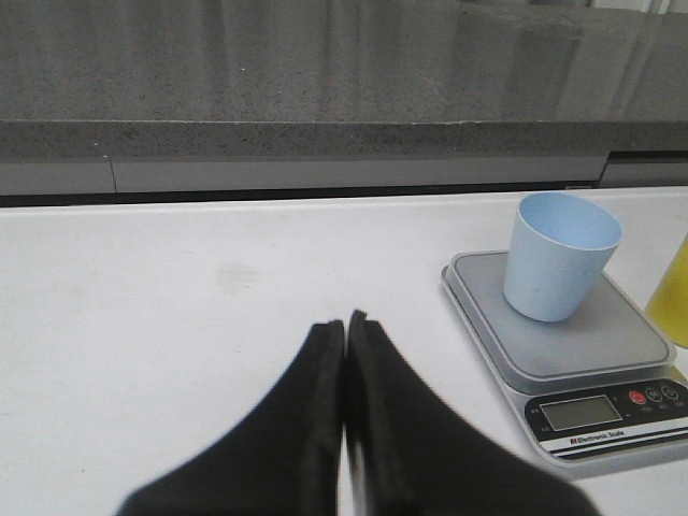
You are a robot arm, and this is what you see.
(1) From this vantage point, how far off is pixel column 571, row 32, in inches?
Solution: Approximately 38.2 inches
(2) Estimate the distance between the camera and pixel column 87, row 299. (in inches)
Solution: Approximately 17.8 inches
(3) How far is pixel column 181, row 89 away from pixel column 305, row 249, in inches?
Solution: Approximately 9.2 inches
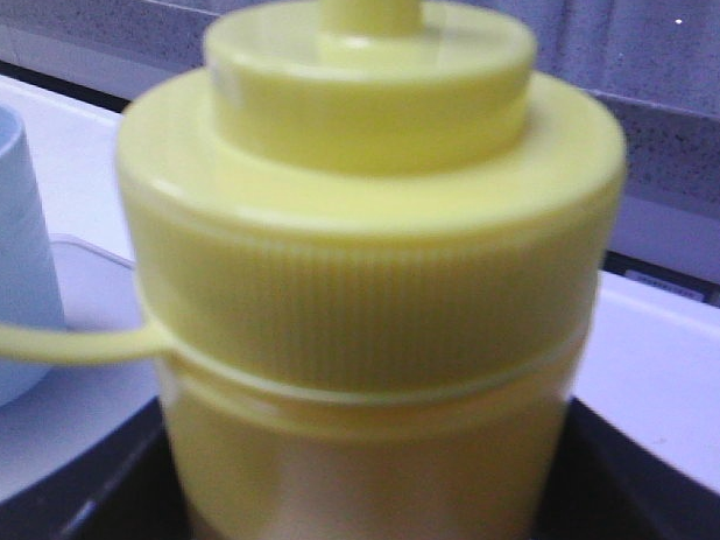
(4) From this vantage point, how far off is pixel column 422, row 441, in inches?
Solution: Approximately 2.5 inches
(5) Estimate the distance between the camera and pixel column 281, row 40. (in inches)
Solution: Approximately 2.5 inches
(6) How far is pixel column 195, row 308 away from pixel column 281, row 40, in inches?
Solution: Approximately 1.2 inches
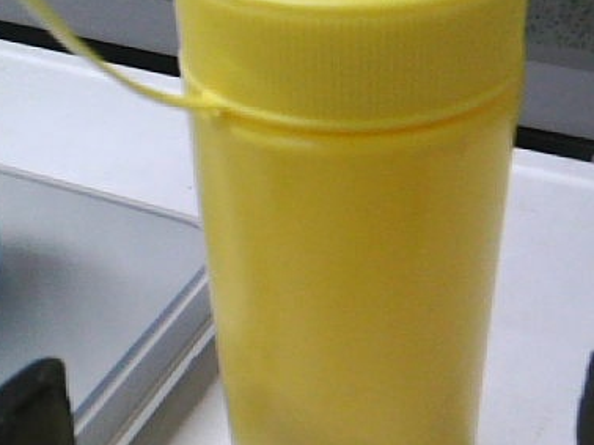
(7) From this vantage point, how far off is pixel column 462, row 79, in inches?
Solution: Approximately 4.6 inches
(8) Estimate the distance between the camera and pixel column 381, row 13. (in inches)
Solution: Approximately 4.3 inches
(9) How far is pixel column 381, row 13 away from pixel column 201, row 143, in inches?
Solution: Approximately 1.6 inches
